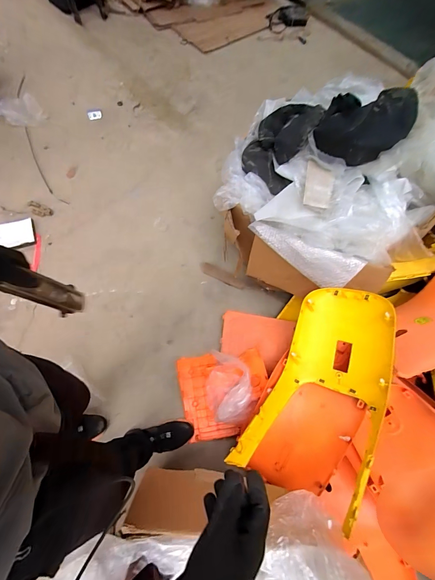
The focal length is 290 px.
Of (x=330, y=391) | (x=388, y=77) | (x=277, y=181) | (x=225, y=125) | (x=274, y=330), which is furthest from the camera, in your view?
(x=388, y=77)

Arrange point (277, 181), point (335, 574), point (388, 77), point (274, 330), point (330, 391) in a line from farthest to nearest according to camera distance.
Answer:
point (388, 77) → point (274, 330) → point (277, 181) → point (330, 391) → point (335, 574)

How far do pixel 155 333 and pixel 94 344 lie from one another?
265mm

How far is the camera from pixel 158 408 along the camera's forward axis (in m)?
1.17

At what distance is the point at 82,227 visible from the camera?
1517 millimetres

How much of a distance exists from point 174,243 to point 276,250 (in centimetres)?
65.2

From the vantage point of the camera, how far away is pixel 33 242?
1441 mm

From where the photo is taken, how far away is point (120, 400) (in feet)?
3.82

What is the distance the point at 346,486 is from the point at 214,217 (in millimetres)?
1332

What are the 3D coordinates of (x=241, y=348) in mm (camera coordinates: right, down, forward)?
(103, 252, 1238)

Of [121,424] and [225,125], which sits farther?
[225,125]

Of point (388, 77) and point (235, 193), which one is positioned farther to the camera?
point (388, 77)

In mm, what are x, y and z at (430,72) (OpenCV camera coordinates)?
(792, -808, 1071)

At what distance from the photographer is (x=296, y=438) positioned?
102.2cm

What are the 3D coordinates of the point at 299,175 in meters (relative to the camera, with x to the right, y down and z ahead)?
(0.306, -0.426, 1.072)

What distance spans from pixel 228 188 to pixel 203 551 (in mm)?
1072

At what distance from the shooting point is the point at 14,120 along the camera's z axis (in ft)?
5.75

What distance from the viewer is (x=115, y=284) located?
1.40 m

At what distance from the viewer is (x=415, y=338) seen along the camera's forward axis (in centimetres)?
98.1

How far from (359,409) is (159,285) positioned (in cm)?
96.3

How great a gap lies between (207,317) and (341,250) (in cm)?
63.0

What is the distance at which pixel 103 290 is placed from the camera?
1365 mm

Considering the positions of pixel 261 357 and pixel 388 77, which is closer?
pixel 261 357
